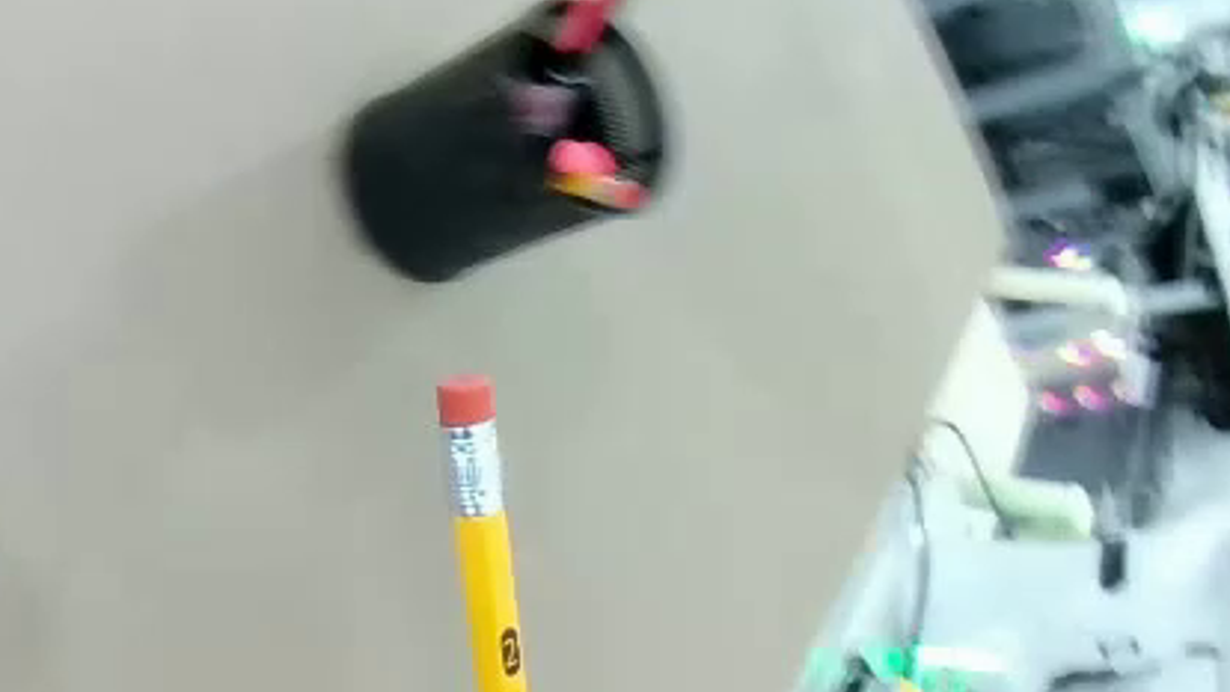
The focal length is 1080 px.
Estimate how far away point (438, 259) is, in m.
0.412
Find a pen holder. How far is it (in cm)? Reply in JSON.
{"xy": [503, 138], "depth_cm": 34.5}
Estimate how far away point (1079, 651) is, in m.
0.798
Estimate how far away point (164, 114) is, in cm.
35.7
